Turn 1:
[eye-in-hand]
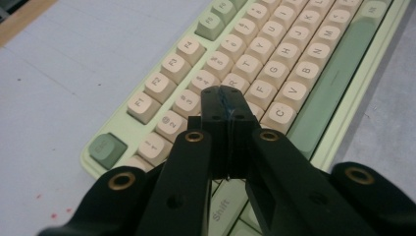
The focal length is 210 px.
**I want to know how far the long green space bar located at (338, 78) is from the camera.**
14 centimeters

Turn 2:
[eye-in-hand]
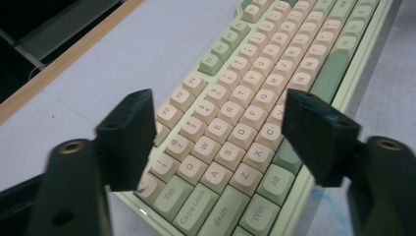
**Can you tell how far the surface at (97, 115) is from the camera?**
26 centimeters

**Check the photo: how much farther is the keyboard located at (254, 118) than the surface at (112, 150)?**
9 centimeters

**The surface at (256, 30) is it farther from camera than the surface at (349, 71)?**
yes

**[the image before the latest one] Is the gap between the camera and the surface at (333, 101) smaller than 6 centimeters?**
no

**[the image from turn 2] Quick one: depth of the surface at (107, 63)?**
32 centimeters

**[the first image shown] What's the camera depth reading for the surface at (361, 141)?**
15 centimeters

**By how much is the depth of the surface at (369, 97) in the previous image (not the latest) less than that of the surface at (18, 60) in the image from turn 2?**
111 centimeters

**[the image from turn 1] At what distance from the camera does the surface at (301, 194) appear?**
5 centimeters

